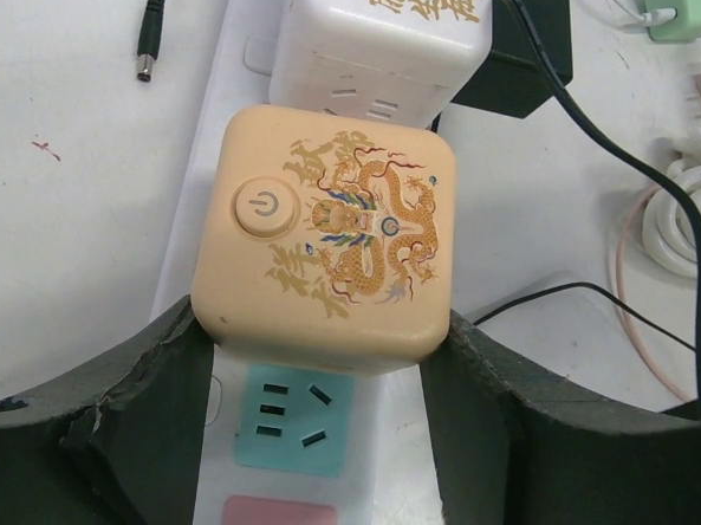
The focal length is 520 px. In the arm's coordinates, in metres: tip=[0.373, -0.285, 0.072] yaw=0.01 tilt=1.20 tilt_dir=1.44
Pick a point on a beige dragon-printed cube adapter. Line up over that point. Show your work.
Beige dragon-printed cube adapter: pixel (331, 235)
Spot straight below the gripper: (320, 308)
Error right in the image ≈ -0.012 m (as if seen from straight overhead; perspective puts the point's pixel right of the landing spot)
Error up in the image ≈ 0.009 m
Image right, in the arm's axes = (cos(yaw), sin(yaw)) = (cos(0.01), sin(0.01)) = (1.000, 0.010)
Image up, in the arm's axes = (-sin(yaw), cos(yaw)) = (-0.010, 1.000)
Move = error right × image right + error up × image up = -0.012 × (1.000, 0.010) + 0.009 × (-0.010, 1.000) = (-0.012, 0.009) m
Goal = tip + move = (0.373, -0.285) + (-0.012, 0.009) = (0.361, -0.276) m
Length of the move = √((-0.012)² + 0.009²) = 0.015 m
Lined up already (within 0.02 m)? 0.015 < 0.02, so yes
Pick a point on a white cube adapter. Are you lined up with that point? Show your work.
White cube adapter: pixel (384, 28)
Spot straight below the gripper: (320, 308)
Error right in the image ≈ 0.006 m
Error up in the image ≈ 0.072 m
Image right, in the arm's axes = (cos(yaw), sin(yaw)) = (cos(0.01), sin(0.01)) = (1.000, 0.010)
Image up, in the arm's axes = (-sin(yaw), cos(yaw)) = (-0.010, 1.000)
Move = error right × image right + error up × image up = 0.006 × (1.000, 0.010) + 0.072 × (-0.010, 1.000) = (0.005, 0.072) m
Goal = tip + move = (0.373, -0.285) + (0.005, 0.072) = (0.378, -0.213) m
Length of the move = √(0.005² + 0.072²) = 0.072 m
Lined up (within 0.02 m)? 0.072 ≥ 0.02, so no
